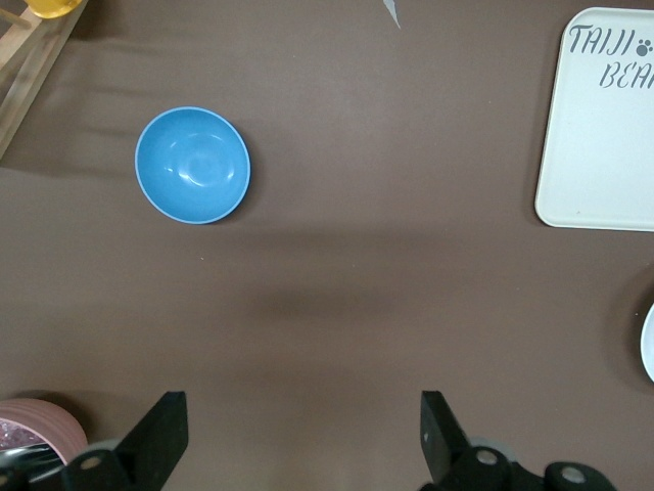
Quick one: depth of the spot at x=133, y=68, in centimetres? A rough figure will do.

48 cm

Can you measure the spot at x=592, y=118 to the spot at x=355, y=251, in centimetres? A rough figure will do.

35 cm

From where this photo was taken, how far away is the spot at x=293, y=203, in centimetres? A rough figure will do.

52 cm

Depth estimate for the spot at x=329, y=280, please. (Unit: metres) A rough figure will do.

0.55 m

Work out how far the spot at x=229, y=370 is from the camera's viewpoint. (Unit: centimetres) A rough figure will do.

57 cm

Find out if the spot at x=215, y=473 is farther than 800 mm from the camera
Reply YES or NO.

NO

